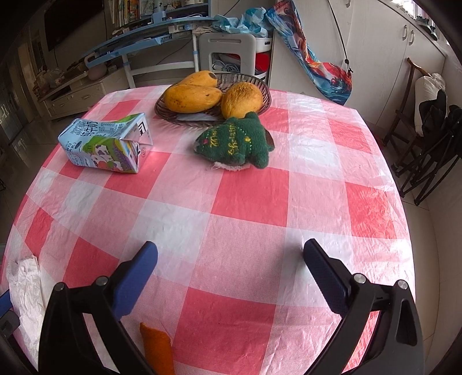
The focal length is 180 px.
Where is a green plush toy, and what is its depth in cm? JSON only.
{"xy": [233, 143], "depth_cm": 13.9}
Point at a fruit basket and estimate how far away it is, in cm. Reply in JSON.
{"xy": [231, 78], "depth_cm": 23.2}
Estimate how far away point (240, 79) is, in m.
0.230
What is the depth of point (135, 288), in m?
0.073
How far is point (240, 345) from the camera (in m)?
0.077
